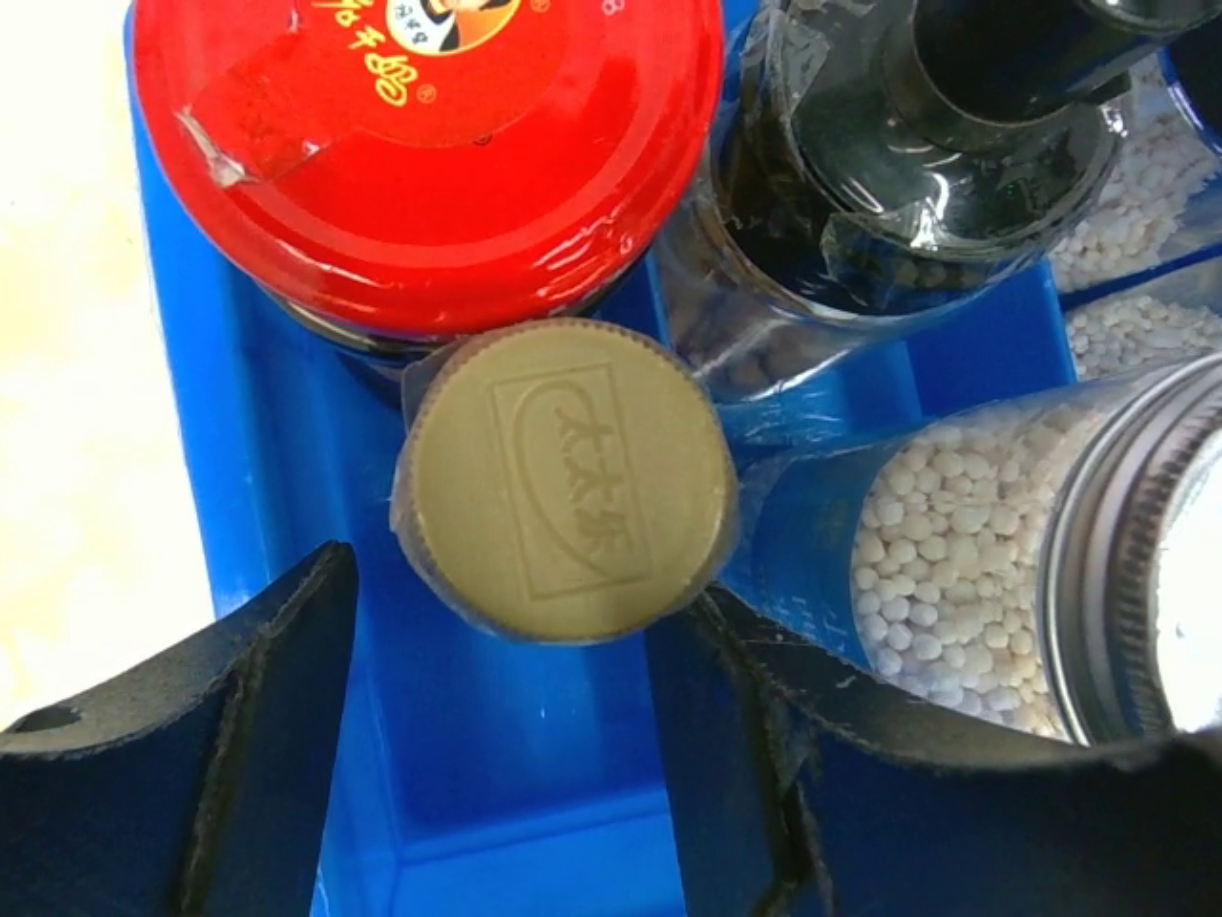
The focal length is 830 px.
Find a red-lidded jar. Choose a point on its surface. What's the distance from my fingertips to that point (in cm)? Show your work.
Where the fingertips would meet: at (496, 566), depth ≈ 14.9 cm
Red-lidded jar: at (430, 153), depth ≈ 8.8 cm
Ahead = object depth - fingertip depth = 8.8 - 14.9 = -6.1 cm
Right of the fingertips ≈ -0.7 cm
Down from the fingertips ≈ -5.2 cm
Total distance = √(ahead² + right² + down²) = √((-6.1)² + (-0.7)² + (-5.2)²) = 8.0 cm
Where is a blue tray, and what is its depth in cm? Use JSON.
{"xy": [497, 820], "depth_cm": 22.0}
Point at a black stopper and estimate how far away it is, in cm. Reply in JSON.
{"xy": [1020, 58], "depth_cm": 9.7}
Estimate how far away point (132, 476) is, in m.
0.224
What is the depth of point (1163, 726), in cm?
7.5
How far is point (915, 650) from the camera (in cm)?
11.8
